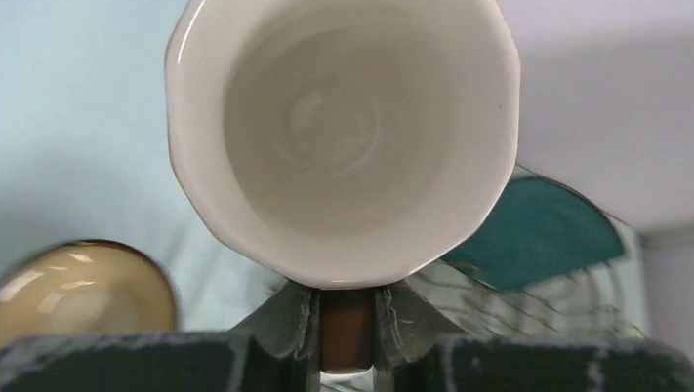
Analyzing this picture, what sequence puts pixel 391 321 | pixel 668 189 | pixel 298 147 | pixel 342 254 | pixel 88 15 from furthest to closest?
pixel 668 189 → pixel 88 15 → pixel 298 147 → pixel 342 254 → pixel 391 321

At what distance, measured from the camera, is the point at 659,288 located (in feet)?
2.692

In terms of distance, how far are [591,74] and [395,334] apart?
0.518 metres

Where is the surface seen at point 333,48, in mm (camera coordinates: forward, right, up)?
(112, -4, 39)

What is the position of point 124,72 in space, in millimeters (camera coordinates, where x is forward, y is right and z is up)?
(389, -203, 113)

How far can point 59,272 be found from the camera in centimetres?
27.8

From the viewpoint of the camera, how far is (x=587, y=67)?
18.57 inches

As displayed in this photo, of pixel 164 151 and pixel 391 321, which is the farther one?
pixel 164 151

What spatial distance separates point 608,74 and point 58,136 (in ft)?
1.837

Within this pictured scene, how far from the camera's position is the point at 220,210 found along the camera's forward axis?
3.50 inches

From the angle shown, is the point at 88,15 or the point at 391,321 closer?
the point at 391,321

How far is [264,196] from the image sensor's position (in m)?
0.107

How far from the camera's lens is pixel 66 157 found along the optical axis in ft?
1.136

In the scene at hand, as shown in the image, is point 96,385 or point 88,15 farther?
point 88,15

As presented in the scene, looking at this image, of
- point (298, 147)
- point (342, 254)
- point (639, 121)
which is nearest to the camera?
point (342, 254)

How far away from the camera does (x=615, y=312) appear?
71.8 centimetres

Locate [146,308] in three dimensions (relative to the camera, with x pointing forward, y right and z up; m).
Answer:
(0.311, -0.148, -0.084)

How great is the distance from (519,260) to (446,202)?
16.66 inches

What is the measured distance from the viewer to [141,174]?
373mm

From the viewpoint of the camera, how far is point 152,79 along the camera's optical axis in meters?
0.402

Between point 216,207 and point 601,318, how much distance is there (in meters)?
0.768

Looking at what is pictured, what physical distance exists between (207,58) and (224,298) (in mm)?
322

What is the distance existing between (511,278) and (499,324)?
80 millimetres
